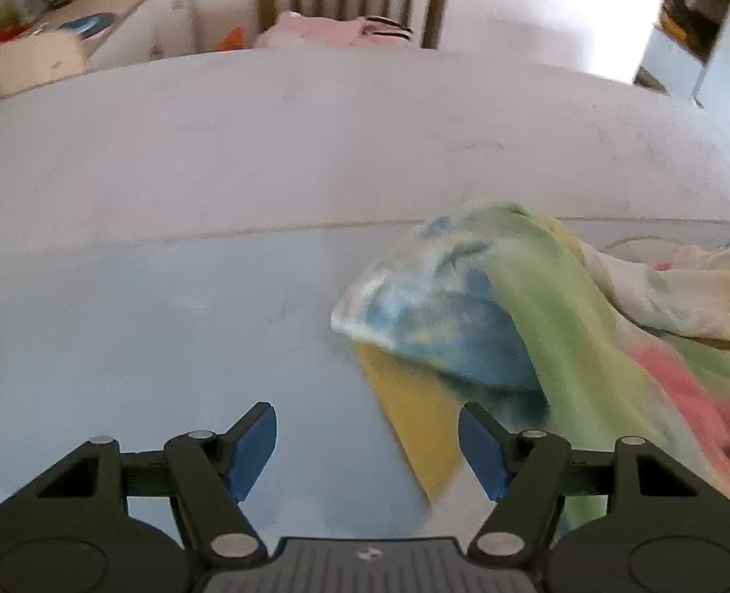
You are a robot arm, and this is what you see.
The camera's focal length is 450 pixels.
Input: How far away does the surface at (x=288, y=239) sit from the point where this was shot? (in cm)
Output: 27.8
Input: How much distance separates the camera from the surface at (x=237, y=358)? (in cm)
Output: 22.7
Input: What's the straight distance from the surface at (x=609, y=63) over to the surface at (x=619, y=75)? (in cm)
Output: 6.8
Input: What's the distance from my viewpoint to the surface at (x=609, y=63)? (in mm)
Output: 1089
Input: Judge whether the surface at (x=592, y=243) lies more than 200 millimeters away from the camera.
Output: Yes
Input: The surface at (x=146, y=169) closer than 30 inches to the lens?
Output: Yes
